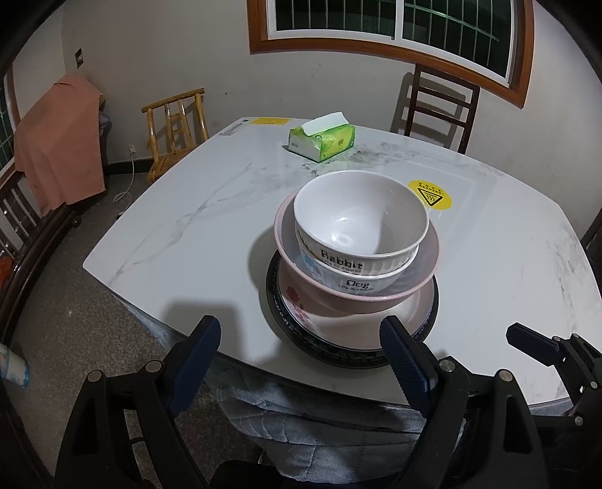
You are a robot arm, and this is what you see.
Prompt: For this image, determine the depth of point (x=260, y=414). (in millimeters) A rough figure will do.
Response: 291mm

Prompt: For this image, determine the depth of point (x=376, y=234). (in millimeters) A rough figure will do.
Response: 228mm

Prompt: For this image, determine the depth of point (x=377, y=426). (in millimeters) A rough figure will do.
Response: 194mm

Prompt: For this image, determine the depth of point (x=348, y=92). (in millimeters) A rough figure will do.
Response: 966mm

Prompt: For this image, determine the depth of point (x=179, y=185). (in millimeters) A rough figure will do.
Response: 439mm

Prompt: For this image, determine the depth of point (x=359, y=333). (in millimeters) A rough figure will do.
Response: 223mm

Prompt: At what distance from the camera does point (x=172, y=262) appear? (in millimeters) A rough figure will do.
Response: 306mm

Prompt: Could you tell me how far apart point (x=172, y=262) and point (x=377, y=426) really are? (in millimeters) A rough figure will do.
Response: 344mm

